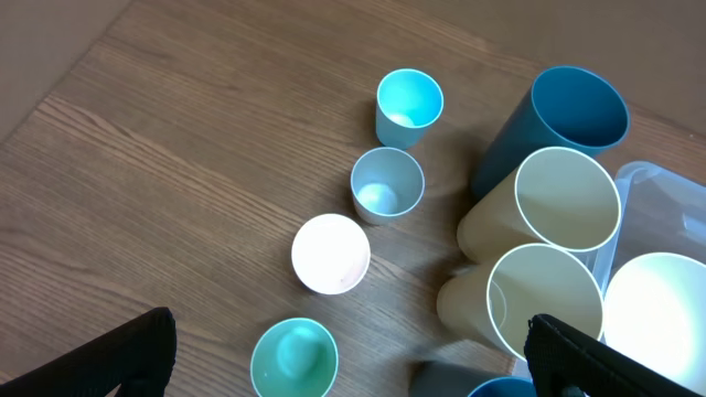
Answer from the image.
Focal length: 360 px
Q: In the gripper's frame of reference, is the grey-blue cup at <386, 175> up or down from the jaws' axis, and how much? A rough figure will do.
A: 9cm down
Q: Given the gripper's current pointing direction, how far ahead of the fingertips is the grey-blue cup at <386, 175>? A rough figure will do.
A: Approximately 33cm
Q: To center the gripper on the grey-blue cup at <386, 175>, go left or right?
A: Right
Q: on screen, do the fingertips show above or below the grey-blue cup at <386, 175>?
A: Below
